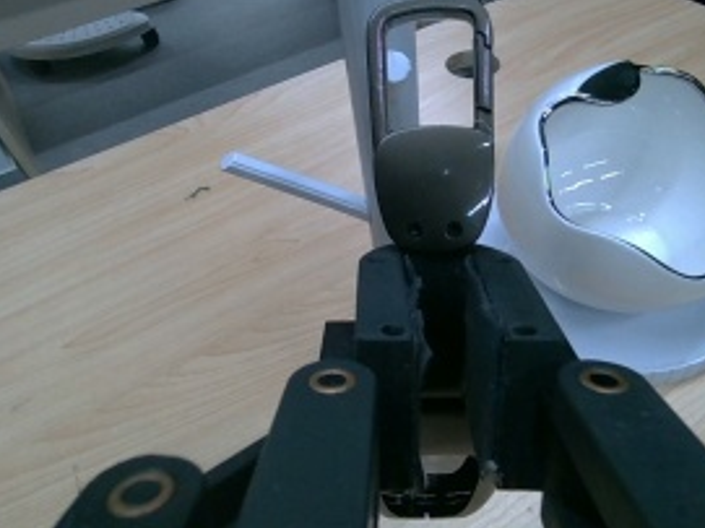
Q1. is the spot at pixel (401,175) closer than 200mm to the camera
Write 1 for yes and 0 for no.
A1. 1

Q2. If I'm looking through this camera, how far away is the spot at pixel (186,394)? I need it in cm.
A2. About 31.6cm

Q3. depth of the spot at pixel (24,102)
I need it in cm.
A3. About 165.2cm

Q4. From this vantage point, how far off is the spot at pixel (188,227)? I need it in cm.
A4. About 40.3cm

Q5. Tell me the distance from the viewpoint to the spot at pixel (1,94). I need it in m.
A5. About 1.484m

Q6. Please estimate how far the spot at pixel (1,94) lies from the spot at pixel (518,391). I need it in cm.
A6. About 174.4cm

